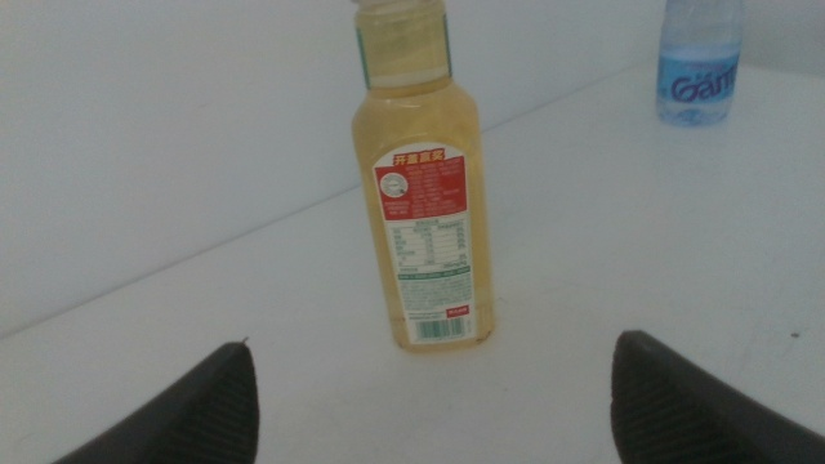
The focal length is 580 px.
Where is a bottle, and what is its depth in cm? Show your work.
Position in the image: (417, 133)
Endpoints: (362, 179), (482, 164)
Apparent span = √((482 - 362)² + (179 - 164)²) = 121 px
Physical span ≈ 5.5 cm
Depth = focal length · physical span / apparent span = 580 · 5.5 / 121 = 26.4 cm
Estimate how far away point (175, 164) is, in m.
0.44
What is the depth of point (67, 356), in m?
0.38
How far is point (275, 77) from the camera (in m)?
0.46
